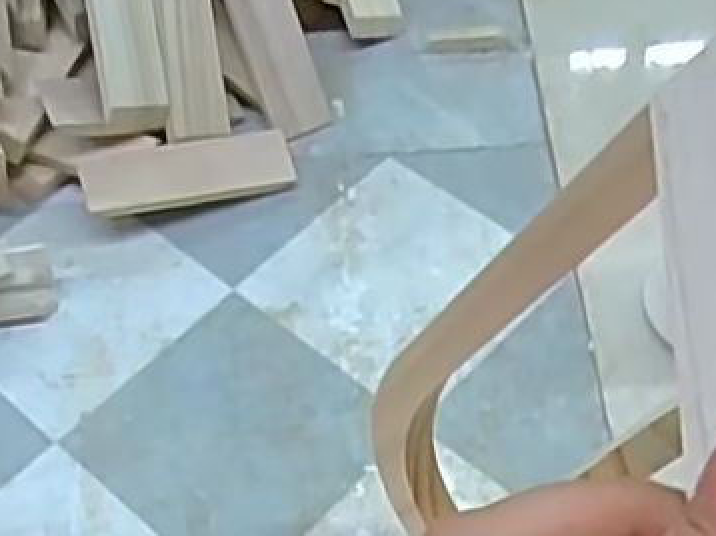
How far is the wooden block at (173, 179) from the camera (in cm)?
52.5
